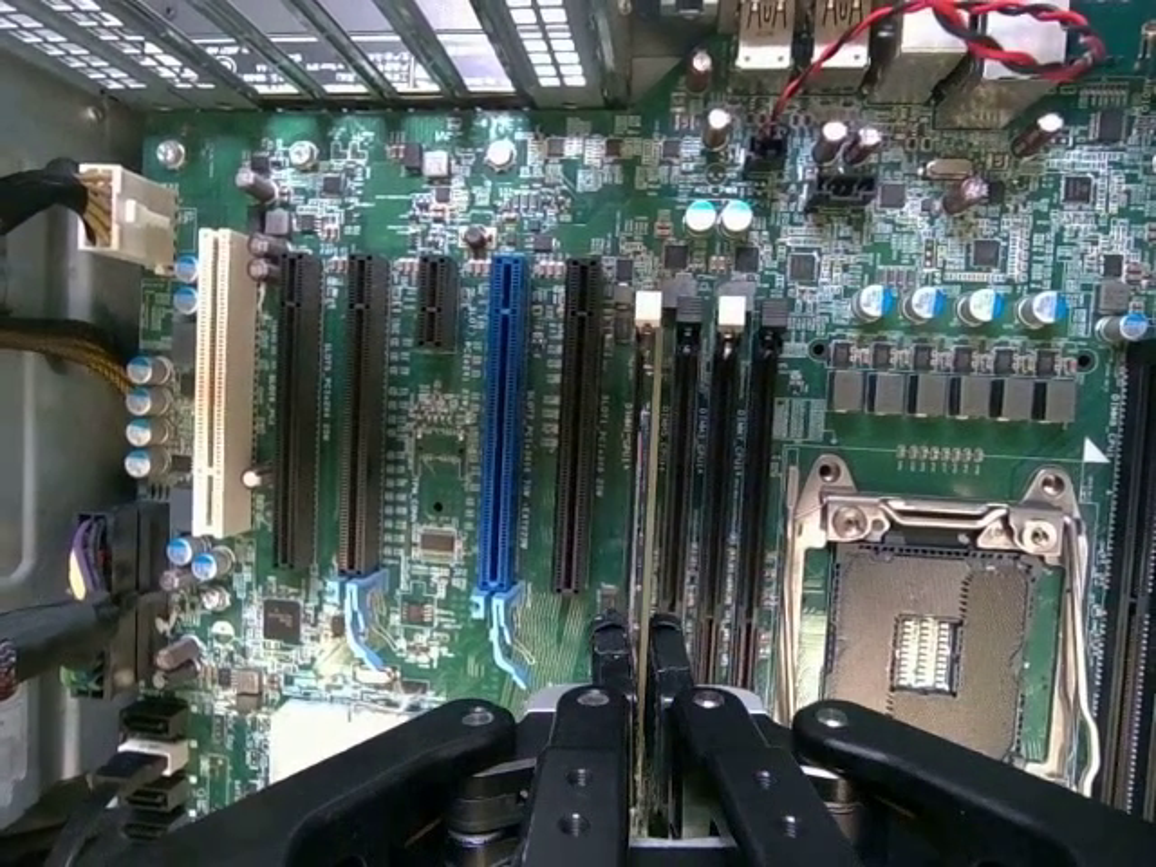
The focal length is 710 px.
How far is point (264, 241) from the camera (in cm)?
19.4
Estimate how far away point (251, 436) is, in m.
0.21
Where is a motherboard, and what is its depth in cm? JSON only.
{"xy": [503, 378], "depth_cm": 19.1}
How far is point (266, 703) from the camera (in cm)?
21.4
